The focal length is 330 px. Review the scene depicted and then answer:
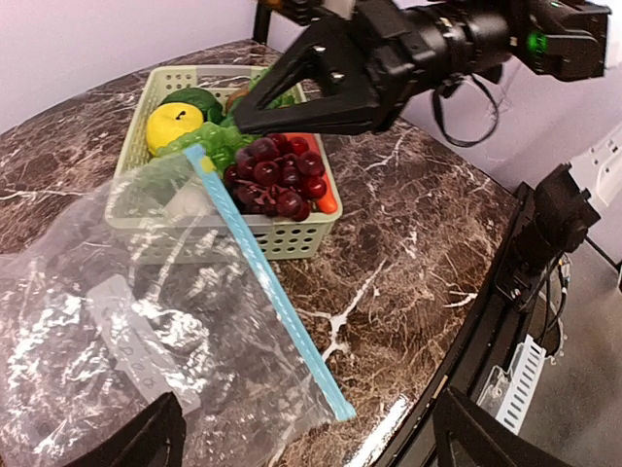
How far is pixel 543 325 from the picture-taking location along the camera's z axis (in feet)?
1.166

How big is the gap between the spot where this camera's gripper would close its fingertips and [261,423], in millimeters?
189

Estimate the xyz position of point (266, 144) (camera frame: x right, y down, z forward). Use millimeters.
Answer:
(-28, -71, 255)

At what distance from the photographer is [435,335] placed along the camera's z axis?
325 mm

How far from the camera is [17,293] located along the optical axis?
25.1cm

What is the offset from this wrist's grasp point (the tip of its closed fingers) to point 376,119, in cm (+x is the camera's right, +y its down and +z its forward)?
(4.1, -12.1, 9.1)

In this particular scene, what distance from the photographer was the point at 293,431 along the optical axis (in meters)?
0.246

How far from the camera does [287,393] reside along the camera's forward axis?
26.3 cm

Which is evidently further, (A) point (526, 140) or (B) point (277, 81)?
(A) point (526, 140)

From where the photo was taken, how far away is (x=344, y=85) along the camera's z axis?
0.161 m

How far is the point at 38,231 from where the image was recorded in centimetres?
30.8

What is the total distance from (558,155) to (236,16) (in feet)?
2.530

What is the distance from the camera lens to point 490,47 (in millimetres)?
171

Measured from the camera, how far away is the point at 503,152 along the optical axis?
559 mm

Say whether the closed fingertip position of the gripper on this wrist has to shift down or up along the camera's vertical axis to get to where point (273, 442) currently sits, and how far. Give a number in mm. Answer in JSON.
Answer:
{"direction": "down", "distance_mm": 117}

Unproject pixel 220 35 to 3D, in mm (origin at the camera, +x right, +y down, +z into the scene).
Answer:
(-199, -479, 690)

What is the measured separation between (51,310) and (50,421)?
0.351 feet

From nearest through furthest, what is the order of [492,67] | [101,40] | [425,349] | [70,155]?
[492,67] < [425,349] < [70,155] < [101,40]

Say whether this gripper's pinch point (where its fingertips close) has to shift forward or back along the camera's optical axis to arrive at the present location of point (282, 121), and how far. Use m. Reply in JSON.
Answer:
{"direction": "forward", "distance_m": 0.081}

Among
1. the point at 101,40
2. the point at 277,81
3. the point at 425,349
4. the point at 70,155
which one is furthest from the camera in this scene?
the point at 101,40

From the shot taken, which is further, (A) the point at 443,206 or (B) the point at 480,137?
(B) the point at 480,137

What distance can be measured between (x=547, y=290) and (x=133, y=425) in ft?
1.660

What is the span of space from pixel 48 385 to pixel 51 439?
0.050 m

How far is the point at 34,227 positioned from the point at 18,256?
4.5cm

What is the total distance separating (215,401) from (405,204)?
1.110ft

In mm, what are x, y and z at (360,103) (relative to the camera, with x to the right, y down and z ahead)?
(29, -67, 160)
